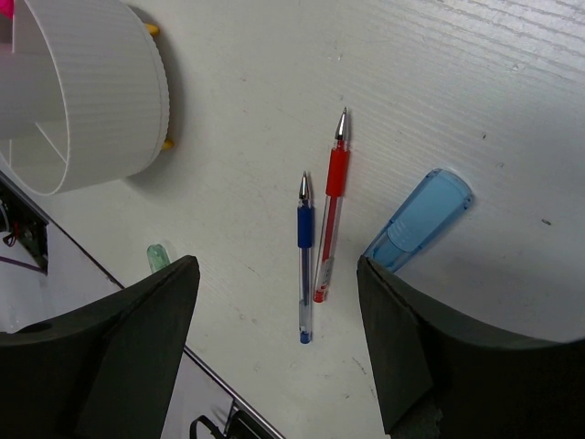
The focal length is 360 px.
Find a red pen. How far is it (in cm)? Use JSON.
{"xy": [340, 153], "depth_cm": 21.8}
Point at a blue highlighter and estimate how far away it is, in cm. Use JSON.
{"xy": [441, 197], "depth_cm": 18.7}
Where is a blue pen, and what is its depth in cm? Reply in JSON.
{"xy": [305, 228], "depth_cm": 25.0}
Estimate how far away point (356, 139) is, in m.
0.217
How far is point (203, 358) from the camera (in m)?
0.395
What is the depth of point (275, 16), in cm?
22.2
